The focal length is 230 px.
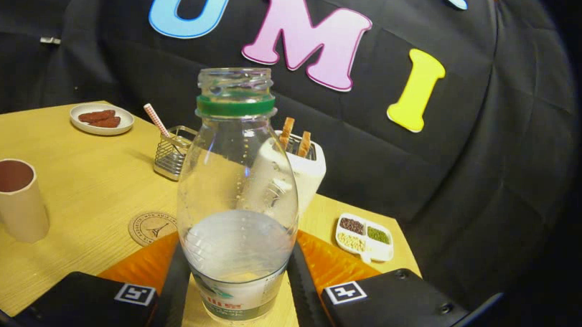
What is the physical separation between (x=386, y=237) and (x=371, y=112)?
0.416m

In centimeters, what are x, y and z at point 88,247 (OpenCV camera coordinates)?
(-25.5, 14.4, 20.8)

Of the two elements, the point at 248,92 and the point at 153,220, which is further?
the point at 153,220

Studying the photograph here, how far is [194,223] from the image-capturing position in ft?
0.309

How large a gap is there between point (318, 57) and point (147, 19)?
63.5 cm

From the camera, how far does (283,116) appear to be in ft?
2.275

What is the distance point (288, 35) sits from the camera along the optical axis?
604 mm

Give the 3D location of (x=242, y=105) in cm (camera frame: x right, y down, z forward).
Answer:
(-1.7, -2.4, 8.2)

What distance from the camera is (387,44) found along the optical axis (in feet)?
2.027

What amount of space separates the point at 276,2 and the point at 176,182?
0.662 meters

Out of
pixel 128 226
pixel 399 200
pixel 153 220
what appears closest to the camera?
pixel 128 226

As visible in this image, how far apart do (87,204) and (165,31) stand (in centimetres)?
68.1

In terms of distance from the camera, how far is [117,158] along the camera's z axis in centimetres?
42.8

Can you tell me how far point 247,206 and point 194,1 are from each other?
827 mm

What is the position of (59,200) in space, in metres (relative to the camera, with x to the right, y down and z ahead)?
(-0.359, 0.088, 0.236)

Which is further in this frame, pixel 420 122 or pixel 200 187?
pixel 420 122

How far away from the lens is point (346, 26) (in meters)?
0.595

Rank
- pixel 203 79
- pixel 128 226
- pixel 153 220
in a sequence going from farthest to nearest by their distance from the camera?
pixel 153 220
pixel 128 226
pixel 203 79

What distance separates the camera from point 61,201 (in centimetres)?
23.8

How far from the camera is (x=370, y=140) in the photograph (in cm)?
72.1

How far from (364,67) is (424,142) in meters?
0.357

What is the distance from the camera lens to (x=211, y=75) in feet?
0.259

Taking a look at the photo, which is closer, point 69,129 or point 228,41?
point 69,129
